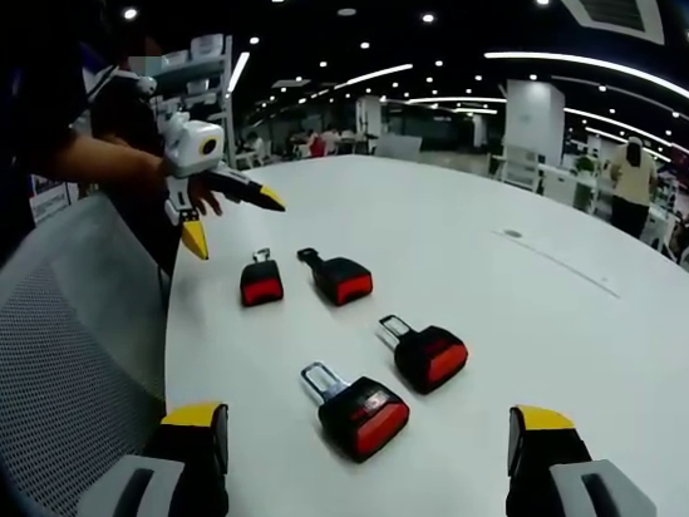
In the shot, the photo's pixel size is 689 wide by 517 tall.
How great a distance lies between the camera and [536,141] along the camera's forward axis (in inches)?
140.52

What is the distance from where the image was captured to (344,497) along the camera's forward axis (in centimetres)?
11.6

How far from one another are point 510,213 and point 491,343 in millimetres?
485

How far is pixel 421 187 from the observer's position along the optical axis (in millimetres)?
786

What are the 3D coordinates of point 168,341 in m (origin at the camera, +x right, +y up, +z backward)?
(-0.204, -0.091, -0.248)

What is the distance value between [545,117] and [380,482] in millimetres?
5471

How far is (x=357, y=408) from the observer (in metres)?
0.154

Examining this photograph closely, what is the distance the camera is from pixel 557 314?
244 millimetres

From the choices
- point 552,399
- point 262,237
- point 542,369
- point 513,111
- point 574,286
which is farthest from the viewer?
point 513,111

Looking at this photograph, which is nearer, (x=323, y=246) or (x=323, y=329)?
(x=323, y=329)

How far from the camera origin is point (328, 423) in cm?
15.6

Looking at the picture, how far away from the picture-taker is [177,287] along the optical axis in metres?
0.350

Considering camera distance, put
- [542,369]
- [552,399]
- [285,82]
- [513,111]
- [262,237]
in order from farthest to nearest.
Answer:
[285,82] > [513,111] > [262,237] > [542,369] > [552,399]

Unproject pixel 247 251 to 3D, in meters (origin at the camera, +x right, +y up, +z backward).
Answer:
(-0.166, 0.014, -0.439)

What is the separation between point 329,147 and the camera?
14.057ft

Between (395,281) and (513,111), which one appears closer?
(395,281)

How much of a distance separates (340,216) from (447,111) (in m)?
6.035

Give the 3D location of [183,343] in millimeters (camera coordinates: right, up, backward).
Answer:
(-180, -90, -247)

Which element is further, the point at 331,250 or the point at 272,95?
the point at 272,95

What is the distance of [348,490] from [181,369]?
0.634 ft

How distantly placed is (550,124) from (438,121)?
8.378 feet

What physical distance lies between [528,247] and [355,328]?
0.368 meters

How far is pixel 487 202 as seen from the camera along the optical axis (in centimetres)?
65.0
